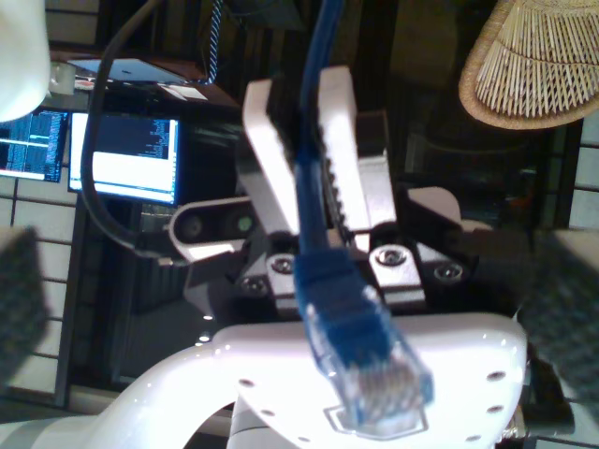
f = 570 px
1. Let me know the depth of the spot at pixel (94, 290).
2.51 m
2. Please report the distance between the lens and the spot at pixel (368, 88).
2.66 m
3. What depth does the camera see the spot at pixel (448, 76) at?
2.66 m
4. closer one? the spot at pixel (570, 261) / the spot at pixel (442, 95)
the spot at pixel (570, 261)
5. Estimate the camera's range to the spot at pixel (18, 204).
2.35 m
6. Please compute the straight-line distance between the spot at pixel (37, 230) and the spot at pixel (94, 290).
0.35 m
7. camera to the spot at pixel (37, 230) distance pls
2.36 m
